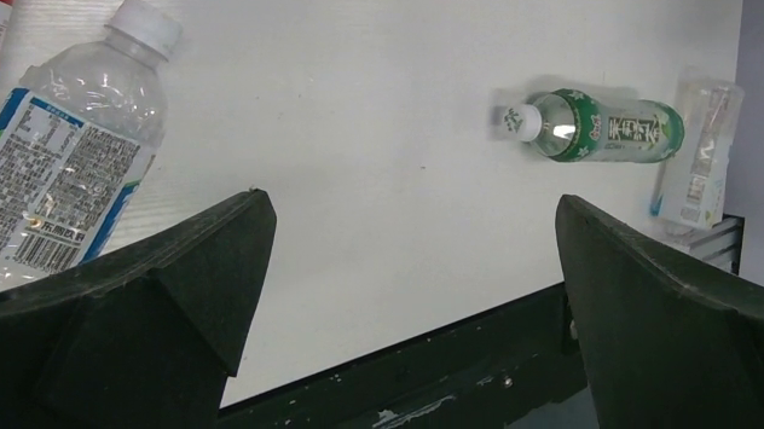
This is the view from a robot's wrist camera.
If you subtract the horizontal image position of the bottle at (580, 127) from that of the white cap at (138, 21), measured from the left edge, is the result positive?
Answer: no
With fake shallow focus locked on the nearest part of the scene, which of the bottle at (580, 127) or the white cap at (138, 21) would look softer?
Answer: the bottle
A person stands in front of the camera, facing it. Which of their hands, right or left, is nearer to the bottle at (580, 127)?
Answer: left
Discarding the one that sits lower in the picture, which of the white cap at (138, 21) or the bottle at (580, 127) is kept?
Answer: the white cap
